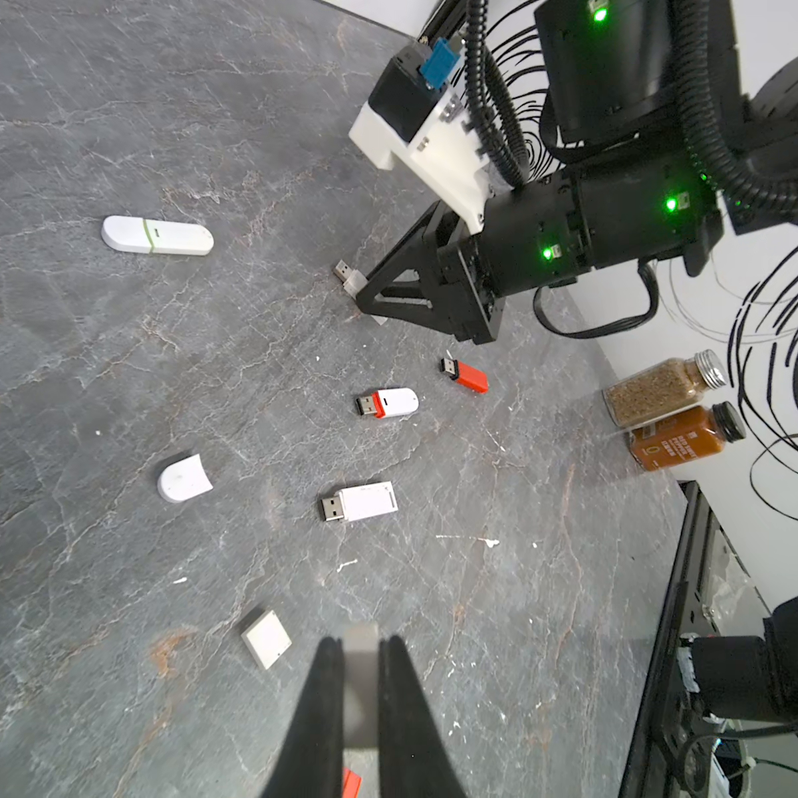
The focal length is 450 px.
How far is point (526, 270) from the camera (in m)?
0.26
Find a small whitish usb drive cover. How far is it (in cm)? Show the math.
Pixel: (130, 234)
Endpoints: (102, 231), (213, 243)
Apparent span = √((213 - 102)² + (243 - 231)²) = 112 px
True span ≈ 5.9 cm
Depth = focal length × true span / apparent span = 450 × 5.9 / 112 = 23.7 cm
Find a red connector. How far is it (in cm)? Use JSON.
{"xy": [467, 375], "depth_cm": 38.2}
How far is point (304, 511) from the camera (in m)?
0.25
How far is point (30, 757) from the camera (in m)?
0.15
